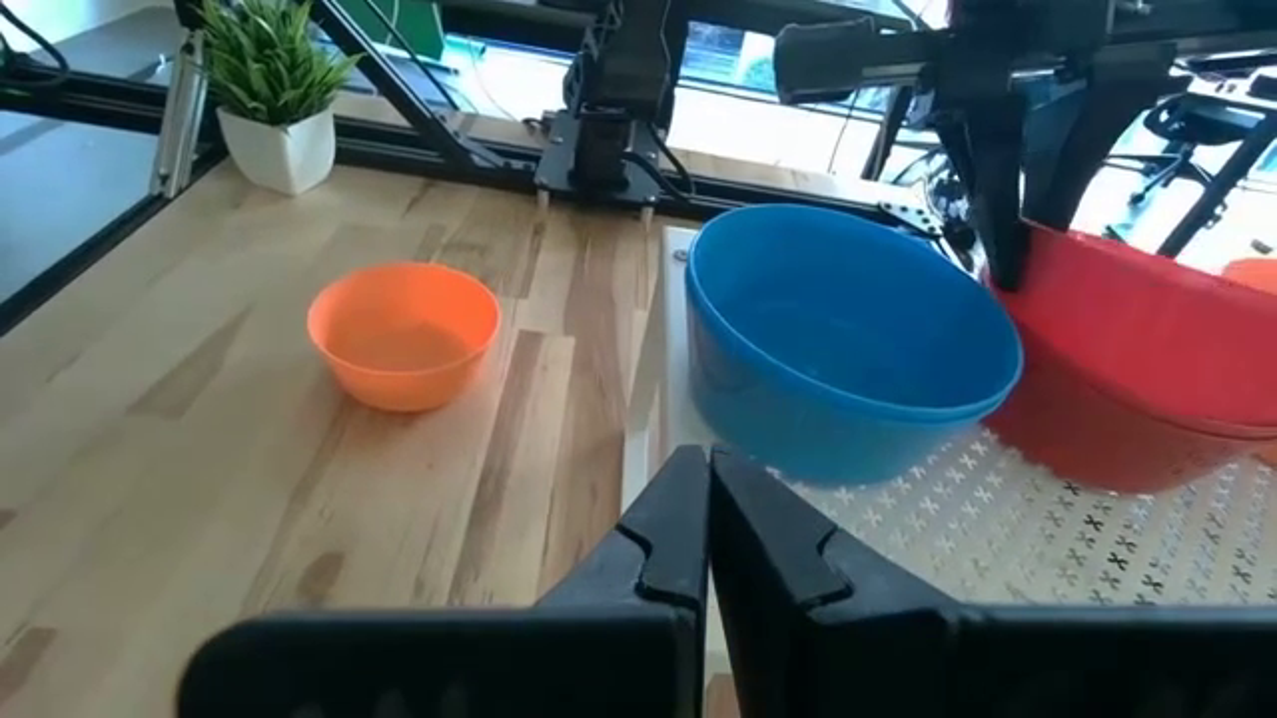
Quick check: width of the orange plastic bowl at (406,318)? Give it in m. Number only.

0.111

